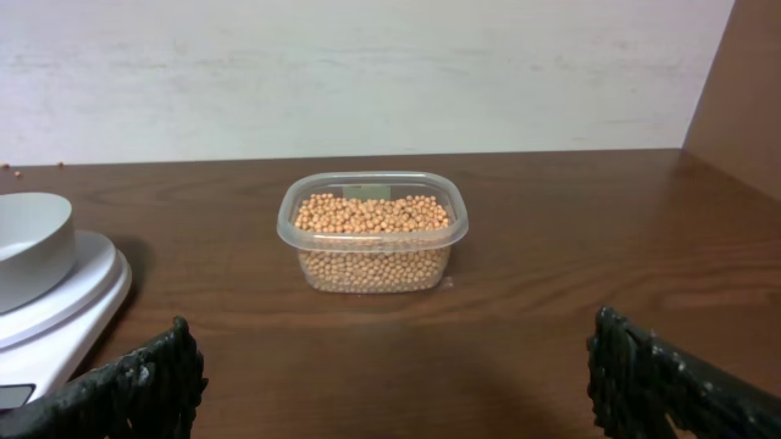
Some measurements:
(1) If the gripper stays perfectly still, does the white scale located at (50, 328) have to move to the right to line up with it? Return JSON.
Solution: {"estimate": true}
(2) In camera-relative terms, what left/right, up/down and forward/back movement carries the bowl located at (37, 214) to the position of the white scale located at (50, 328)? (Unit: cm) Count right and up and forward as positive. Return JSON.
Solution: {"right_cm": 5, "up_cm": -8, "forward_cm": -4}
